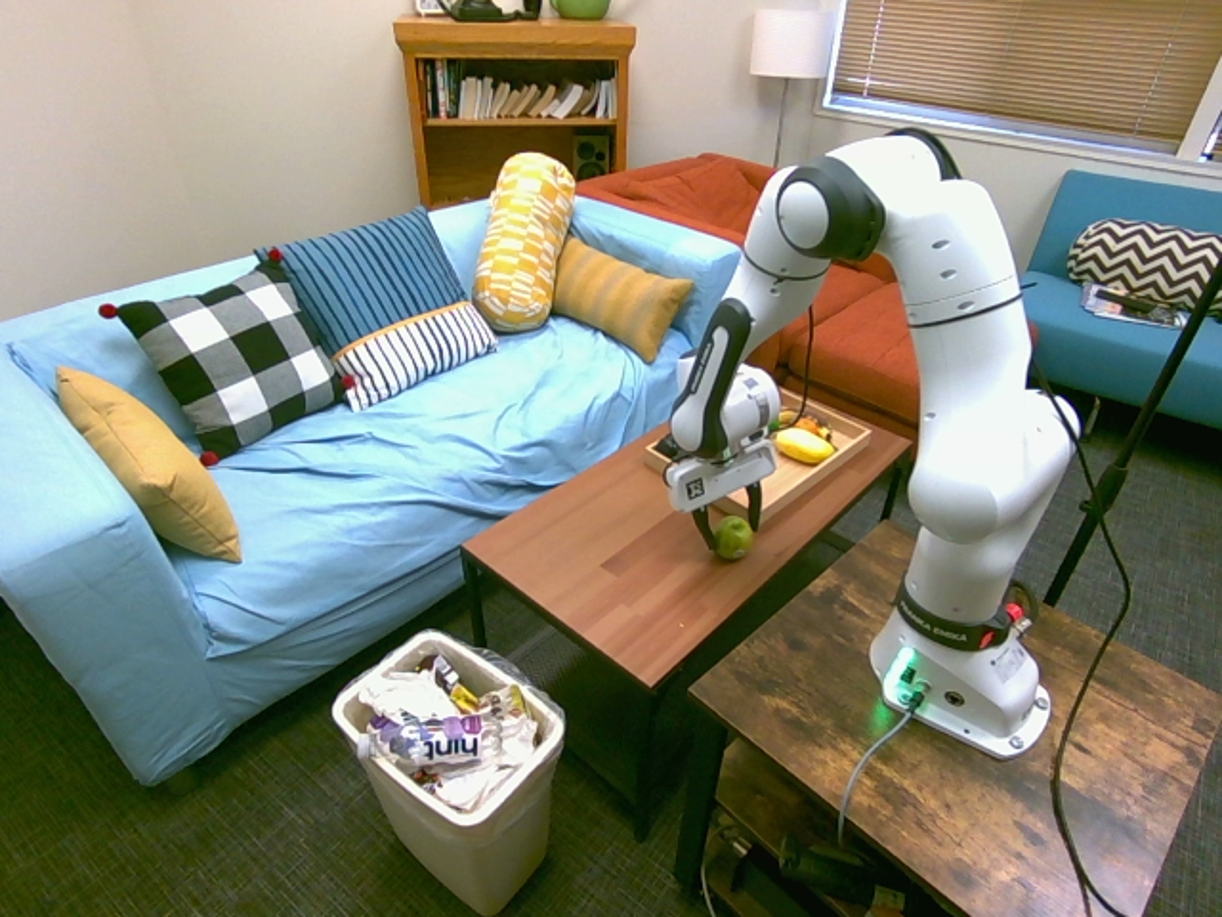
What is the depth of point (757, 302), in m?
0.969
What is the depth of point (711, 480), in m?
1.258
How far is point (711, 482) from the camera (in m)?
1.259
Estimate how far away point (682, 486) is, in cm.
123.6
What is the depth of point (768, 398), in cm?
112.4
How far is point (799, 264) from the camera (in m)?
0.924
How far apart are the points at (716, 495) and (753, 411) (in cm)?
20.9
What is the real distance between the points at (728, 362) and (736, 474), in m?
0.316
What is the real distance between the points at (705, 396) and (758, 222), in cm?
24.1
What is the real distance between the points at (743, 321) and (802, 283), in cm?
8.5
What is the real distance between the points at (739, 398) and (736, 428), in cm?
4.6
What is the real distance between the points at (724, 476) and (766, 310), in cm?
37.0
